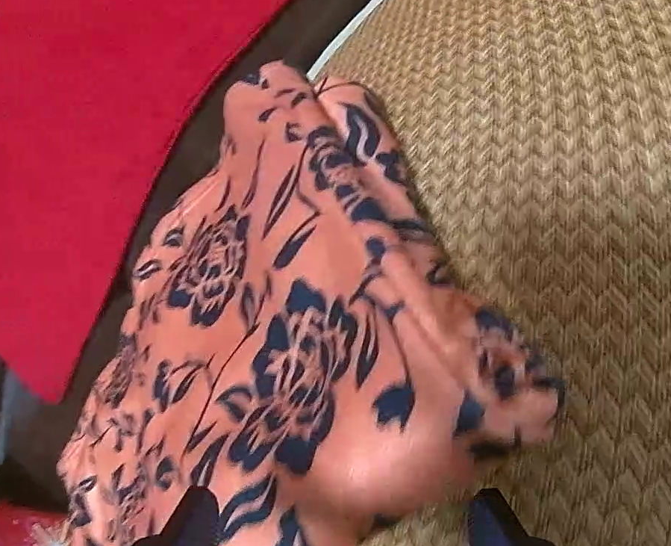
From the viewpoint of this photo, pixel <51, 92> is 37 centimetres away.
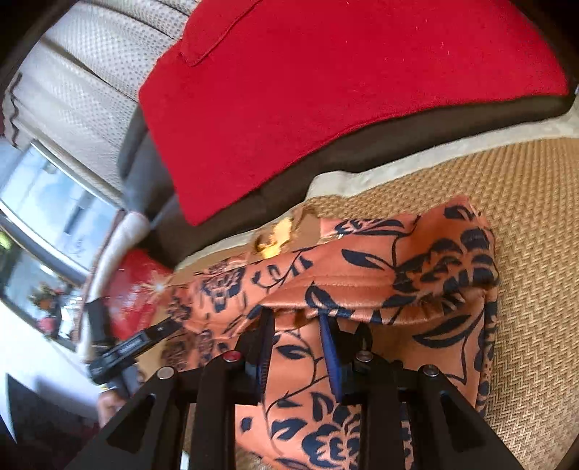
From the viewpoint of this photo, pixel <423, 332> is 10 centimetres away.
